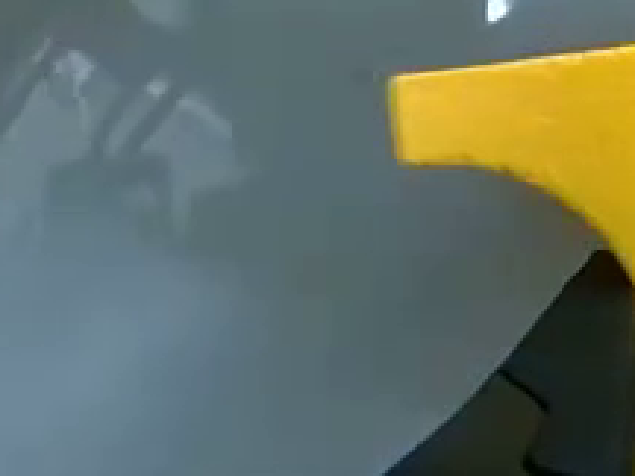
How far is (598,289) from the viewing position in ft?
0.302

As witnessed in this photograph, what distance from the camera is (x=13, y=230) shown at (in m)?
0.153

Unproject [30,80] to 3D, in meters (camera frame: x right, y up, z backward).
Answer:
(-0.039, 0.023, -0.150)

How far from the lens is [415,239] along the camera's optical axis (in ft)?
0.490

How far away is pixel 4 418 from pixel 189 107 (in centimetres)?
5.1

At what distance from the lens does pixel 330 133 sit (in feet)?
0.485

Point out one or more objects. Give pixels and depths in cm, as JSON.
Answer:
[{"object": "yellow block", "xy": [633, 139], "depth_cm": 8.5}]

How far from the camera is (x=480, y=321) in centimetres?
15.1

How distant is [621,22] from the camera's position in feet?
0.461

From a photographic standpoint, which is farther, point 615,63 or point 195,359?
point 195,359

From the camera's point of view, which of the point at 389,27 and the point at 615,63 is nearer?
the point at 615,63

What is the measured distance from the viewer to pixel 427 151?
0.093 m

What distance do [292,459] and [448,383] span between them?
0.026 meters

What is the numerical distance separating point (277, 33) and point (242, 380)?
0.052 m

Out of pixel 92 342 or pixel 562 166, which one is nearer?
pixel 562 166

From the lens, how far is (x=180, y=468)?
15.7 cm

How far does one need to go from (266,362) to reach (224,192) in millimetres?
26

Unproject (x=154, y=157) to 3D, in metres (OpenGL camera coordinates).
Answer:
(-0.023, 0.012, -0.151)
